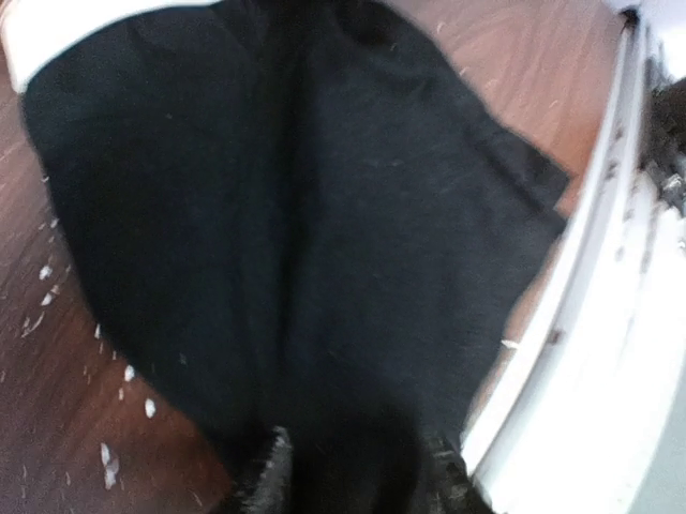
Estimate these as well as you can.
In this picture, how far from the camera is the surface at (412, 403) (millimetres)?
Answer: Close to 124 millimetres.
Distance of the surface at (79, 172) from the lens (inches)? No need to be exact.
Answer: Its depth is about 4 inches.
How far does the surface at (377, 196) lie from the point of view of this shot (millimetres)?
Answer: Somewhere near 134 millimetres.
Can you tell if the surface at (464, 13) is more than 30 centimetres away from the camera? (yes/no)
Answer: No.
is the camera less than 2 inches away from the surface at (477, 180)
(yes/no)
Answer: No.
